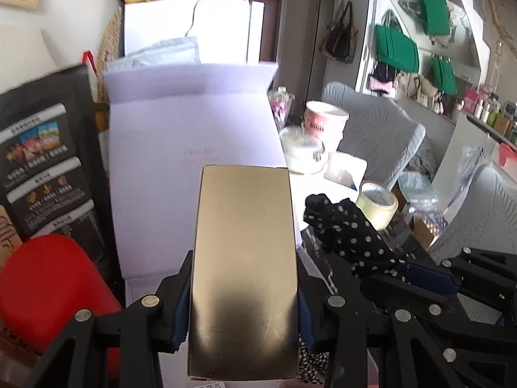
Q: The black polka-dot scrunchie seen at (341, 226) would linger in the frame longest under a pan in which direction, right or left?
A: Right.
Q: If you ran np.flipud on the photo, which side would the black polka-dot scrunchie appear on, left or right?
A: Right.
